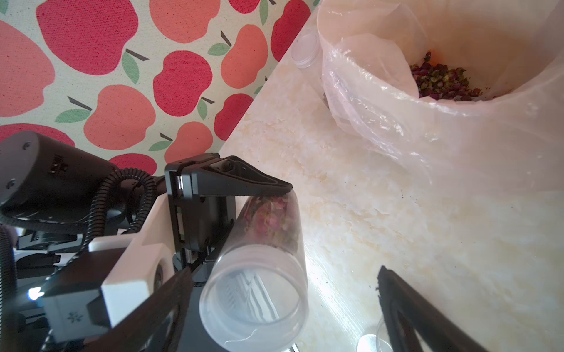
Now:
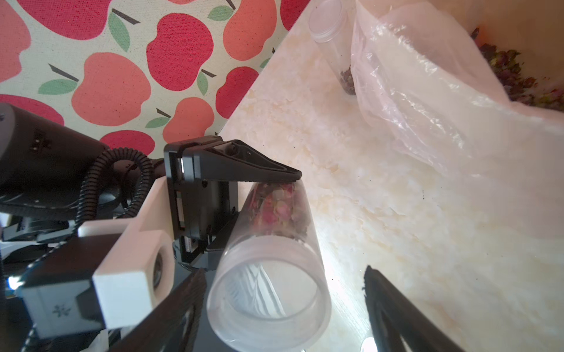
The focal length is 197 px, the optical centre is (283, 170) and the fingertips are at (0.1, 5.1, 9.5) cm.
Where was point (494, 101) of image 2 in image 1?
[408, 95]
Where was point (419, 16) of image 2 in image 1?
[360, 43]
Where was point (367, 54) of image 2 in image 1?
[329, 72]
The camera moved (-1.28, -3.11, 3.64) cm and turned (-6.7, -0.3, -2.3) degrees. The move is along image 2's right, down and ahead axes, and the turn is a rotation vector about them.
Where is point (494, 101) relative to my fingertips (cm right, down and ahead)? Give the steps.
Same point in image 1: (408, 95)
Lens distortion: small
With the camera's turn undone = (408, 95) rotated by (6.7, 0.3, 2.3) degrees = (420, 72)
Parallax in x = 420 - 494 = -74 px
Pixels from centre = 420 - 283 = 137 px
Depth = (focal length * move right - pixels from centre * move ahead) / parallax = (197 * (-1.28) - 137 * 3.64) / (-74) = (-252.16 - 498.68) / (-74) = -750.84 / (-74) = 10.1 cm
Right of the camera: about 10.8 cm
Down from the camera: about -3.2 cm
Offset = (right, down, depth) - fingertips = (10.8, -3.2, 10.1) - (0.1, 5.1, 9.5) = (10.7, -8.3, 0.6) cm
Between the fingers? no
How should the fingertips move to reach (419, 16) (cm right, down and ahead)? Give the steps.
Same point in image 1: (360, 43)
Lens distortion: small
With the camera's turn undone = (360, 43) rotated by (6.7, 0.3, 2.3) degrees = (374, 11)
Parallax in x = 374 - 419 = -45 px
Pixels from centre = 374 - 283 = 91 px
Depth = (focal length * move right - pixels from centre * move ahead) / parallax = (197 * (-1.28) - 91 * 3.64) / (-45) = (-252.16 - 331.24) / (-45) = -583.4 / (-45) = 13.0 cm
Right of the camera: about 9.0 cm
Down from the camera: about -9.4 cm
Offset = (right, down, depth) - fingertips = (9.0, -9.4, 13.0) - (0.1, 5.1, 9.5) = (8.9, -14.5, 3.5) cm
Between the fingers? no
